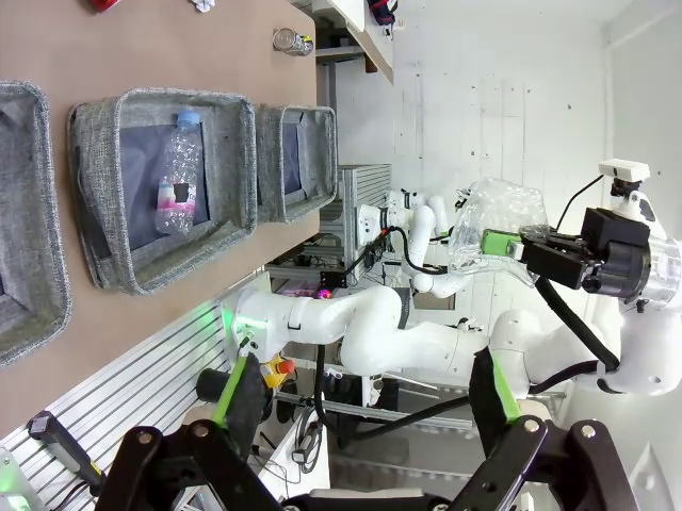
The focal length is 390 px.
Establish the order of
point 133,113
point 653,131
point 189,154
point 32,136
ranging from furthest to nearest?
1. point 653,131
2. point 189,154
3. point 133,113
4. point 32,136

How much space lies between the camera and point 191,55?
50.2 centimetres

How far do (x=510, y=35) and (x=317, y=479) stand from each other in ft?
12.199

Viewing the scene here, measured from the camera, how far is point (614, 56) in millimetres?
2511

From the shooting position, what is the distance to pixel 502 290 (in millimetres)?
3466

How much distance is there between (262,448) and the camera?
100.2 centimetres

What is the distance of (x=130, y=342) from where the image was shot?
0.453 meters

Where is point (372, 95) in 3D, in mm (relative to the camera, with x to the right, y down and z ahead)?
(258, -1601, 3485)

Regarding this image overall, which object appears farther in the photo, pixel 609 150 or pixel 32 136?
pixel 609 150

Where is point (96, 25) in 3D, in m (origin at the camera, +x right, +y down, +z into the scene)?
(-0.294, -0.279, 0.325)

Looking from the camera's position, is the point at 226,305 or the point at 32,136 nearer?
the point at 32,136

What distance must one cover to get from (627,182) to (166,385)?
32.93 inches

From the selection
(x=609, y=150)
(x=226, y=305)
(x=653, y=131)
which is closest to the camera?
(x=226, y=305)

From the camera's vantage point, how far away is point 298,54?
0.814m

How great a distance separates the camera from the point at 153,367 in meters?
0.677

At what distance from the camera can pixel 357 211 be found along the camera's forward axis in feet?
6.443

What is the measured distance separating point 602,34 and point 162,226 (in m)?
3.978

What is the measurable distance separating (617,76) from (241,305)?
11.578 feet

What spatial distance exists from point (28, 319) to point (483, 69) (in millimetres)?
3712

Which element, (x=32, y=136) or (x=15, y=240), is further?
(x=15, y=240)

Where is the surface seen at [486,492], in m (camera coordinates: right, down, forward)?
(0.032, 0.052, 0.073)

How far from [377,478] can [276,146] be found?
9.772ft

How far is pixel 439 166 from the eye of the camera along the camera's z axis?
11.325 ft
